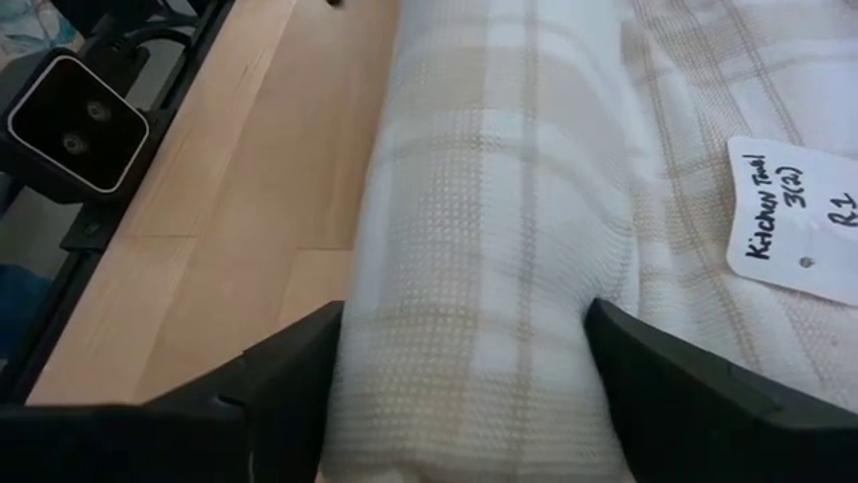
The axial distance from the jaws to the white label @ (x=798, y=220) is 2 centimetres.
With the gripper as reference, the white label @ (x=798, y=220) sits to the right.
